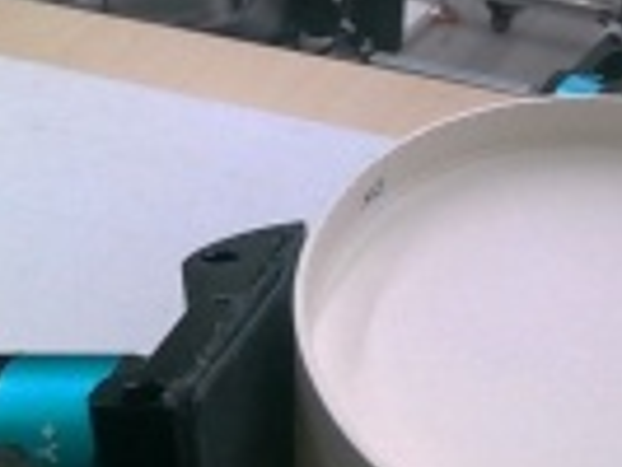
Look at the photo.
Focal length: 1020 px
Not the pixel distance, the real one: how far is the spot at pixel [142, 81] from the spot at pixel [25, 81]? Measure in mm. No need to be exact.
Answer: 58 mm
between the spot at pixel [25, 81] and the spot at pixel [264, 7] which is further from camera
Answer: The spot at pixel [264, 7]
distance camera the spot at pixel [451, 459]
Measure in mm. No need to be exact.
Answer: 78 mm
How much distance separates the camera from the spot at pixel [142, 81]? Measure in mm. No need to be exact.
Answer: 562 mm
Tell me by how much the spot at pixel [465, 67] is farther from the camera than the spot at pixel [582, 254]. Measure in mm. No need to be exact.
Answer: 2014 mm
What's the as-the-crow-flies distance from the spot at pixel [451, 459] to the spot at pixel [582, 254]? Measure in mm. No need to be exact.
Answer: 26 mm
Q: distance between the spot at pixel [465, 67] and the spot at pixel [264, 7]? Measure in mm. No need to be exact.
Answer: 435 mm
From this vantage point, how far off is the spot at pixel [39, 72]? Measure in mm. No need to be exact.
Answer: 544 mm
